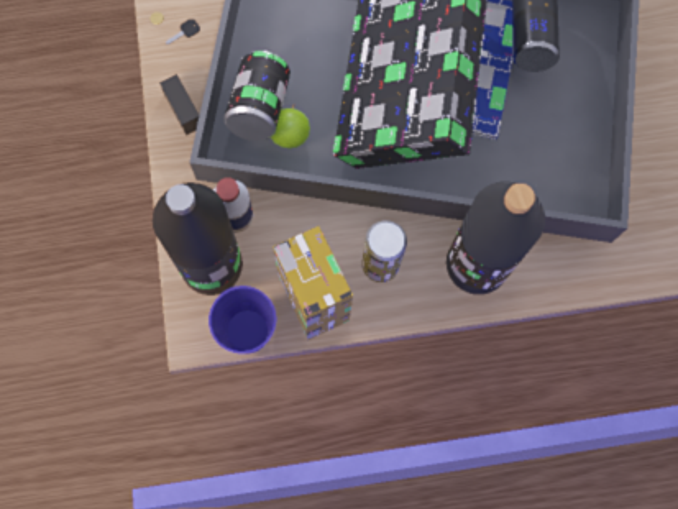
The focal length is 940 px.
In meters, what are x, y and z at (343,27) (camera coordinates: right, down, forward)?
(0.008, -0.349, 1.426)

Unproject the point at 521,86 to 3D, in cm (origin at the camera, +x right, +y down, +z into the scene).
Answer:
(27.3, -25.2, 140.5)

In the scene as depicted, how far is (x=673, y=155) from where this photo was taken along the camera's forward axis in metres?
1.385

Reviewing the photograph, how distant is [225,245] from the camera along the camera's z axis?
1.152 m

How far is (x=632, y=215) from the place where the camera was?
1.361 metres

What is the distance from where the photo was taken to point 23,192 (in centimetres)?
200.2

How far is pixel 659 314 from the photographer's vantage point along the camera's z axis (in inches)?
77.17

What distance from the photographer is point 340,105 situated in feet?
4.571

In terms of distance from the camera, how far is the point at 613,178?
1352mm

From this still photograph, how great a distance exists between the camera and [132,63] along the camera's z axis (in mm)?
2081

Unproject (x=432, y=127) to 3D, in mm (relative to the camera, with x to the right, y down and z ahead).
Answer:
(122, -166, 1228)

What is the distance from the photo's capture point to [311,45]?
141.7 centimetres

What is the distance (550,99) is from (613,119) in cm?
9.5

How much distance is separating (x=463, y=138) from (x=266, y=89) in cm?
27.8
